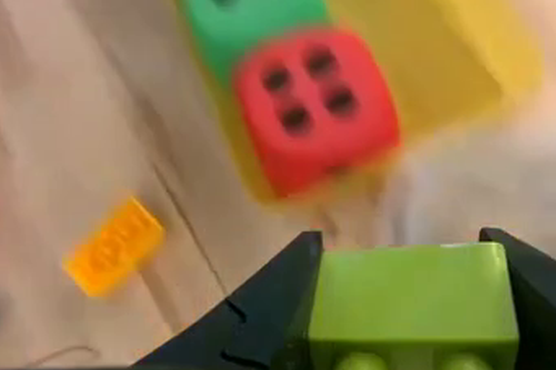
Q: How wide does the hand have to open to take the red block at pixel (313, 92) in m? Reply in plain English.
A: Measured across, the red block at pixel (313, 92) comes to 0.08 m.
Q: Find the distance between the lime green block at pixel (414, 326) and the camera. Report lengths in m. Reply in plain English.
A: In this image, the depth of the lime green block at pixel (414, 326) is roughly 0.08 m.
